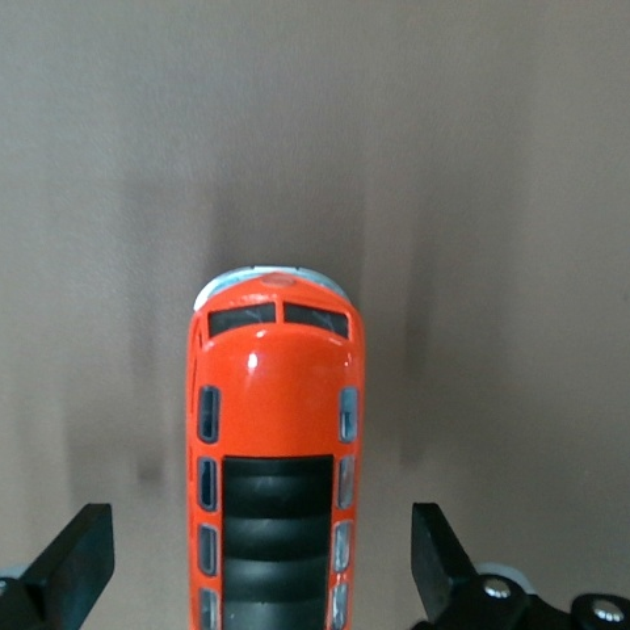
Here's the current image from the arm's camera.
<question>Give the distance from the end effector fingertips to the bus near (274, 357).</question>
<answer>roughly 67 millimeters</answer>
